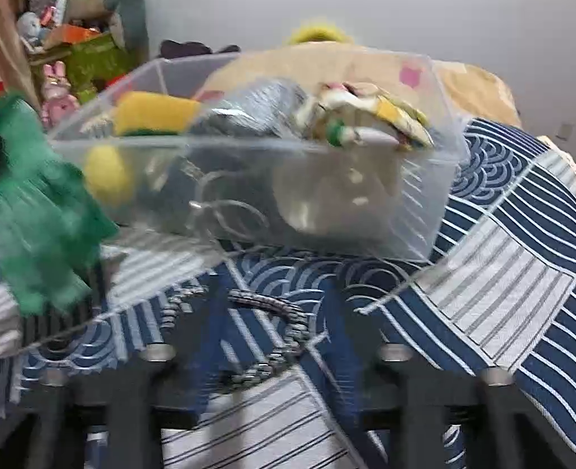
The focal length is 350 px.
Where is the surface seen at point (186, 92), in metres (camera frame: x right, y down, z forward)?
(-0.099, -0.137, 0.310)

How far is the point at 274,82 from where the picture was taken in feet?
0.609

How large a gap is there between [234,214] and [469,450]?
160mm

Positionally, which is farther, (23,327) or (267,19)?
(267,19)

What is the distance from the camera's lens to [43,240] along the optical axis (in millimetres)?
131

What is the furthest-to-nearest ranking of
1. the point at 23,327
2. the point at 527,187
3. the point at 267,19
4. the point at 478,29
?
the point at 267,19, the point at 478,29, the point at 527,187, the point at 23,327

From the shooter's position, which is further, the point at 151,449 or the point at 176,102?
the point at 176,102

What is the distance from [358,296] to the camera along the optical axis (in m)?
0.170

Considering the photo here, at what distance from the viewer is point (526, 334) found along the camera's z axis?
0.136 metres

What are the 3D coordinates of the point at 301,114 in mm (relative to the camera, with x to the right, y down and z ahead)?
(7, -58, 163)

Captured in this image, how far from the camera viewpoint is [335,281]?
17.8 cm

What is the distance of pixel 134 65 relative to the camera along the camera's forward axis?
5.010ft

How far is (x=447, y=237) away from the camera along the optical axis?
0.189 metres

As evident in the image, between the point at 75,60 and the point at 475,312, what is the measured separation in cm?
164.2

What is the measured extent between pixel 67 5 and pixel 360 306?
6.475ft

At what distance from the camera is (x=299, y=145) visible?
0.145 m

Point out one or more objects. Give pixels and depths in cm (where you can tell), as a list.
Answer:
- black-and-white cord (296, 327)
- yellow sponge (155, 111): 20.1 cm
- glove (43, 213): 13.2 cm
- yellow ball (107, 176): 19.2 cm
- clear bin (417, 218)

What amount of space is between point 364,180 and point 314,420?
0.342ft
